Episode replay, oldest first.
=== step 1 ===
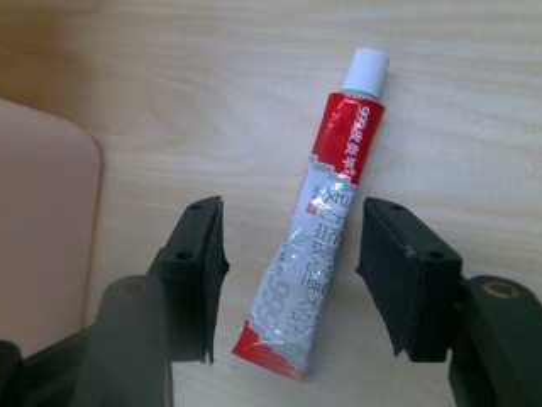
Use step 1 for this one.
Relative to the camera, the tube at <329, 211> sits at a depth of 0.132 meters.
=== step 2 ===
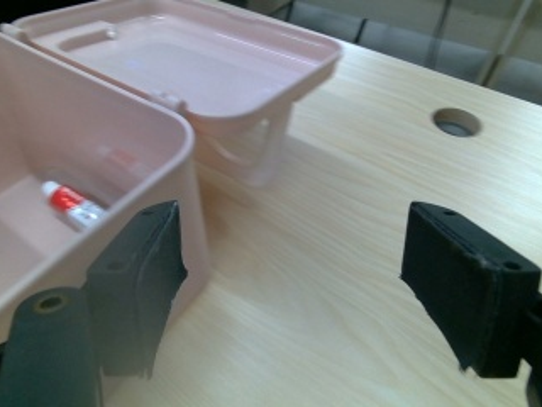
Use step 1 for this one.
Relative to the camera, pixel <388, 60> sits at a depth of 0.133 meters.
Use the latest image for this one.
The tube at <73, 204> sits 0.280 meters from the camera.
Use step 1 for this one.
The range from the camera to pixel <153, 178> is 0.172 meters.
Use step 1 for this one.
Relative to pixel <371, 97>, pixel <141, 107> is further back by 0.042 meters.
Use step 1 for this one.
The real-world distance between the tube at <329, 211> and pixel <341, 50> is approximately 0.067 meters.
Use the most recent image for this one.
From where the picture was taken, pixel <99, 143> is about 0.250 meters away.
